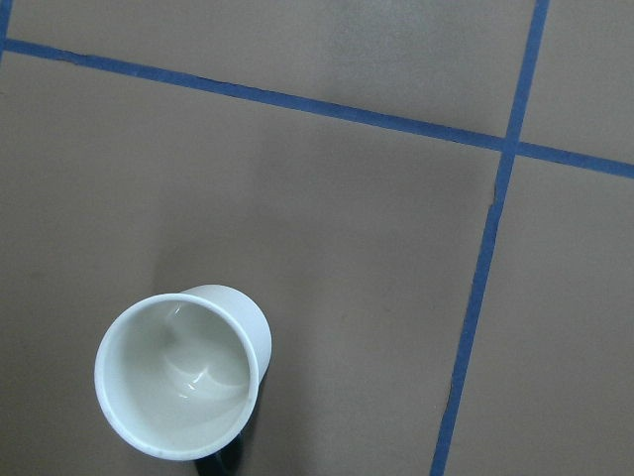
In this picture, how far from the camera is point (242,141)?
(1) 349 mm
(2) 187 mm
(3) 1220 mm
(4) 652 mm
1

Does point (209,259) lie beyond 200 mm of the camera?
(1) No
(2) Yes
2

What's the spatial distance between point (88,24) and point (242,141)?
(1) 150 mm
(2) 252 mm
1

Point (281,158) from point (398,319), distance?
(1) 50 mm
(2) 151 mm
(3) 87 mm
2

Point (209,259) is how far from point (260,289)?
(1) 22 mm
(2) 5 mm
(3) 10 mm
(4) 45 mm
4

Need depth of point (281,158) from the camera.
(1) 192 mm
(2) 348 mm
2

